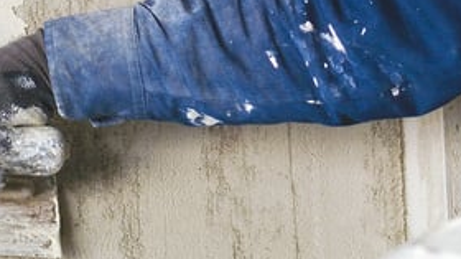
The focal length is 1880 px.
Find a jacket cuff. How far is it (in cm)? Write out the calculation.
Pixel: (96, 65)
Opposite edges: (83, 14), (107, 121)
Apparent size = sqrt((107 - 83)**2 + (121 - 14)**2) = 110 px
True size ~ 9.0 cm
Distance = focal length * true size / apparent size = 1880 * 9.0 / 110 = 153.8 cm
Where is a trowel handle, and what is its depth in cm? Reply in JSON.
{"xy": [4, 149], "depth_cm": 156.2}
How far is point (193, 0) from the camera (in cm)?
154.4
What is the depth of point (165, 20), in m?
1.537
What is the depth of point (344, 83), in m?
1.523
